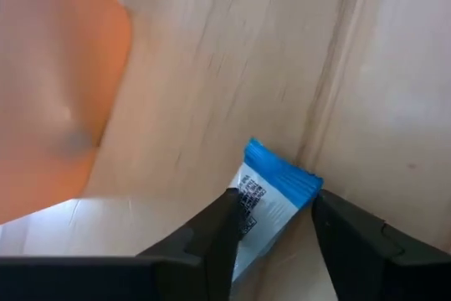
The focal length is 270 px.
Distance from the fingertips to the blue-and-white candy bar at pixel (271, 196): 1 cm.
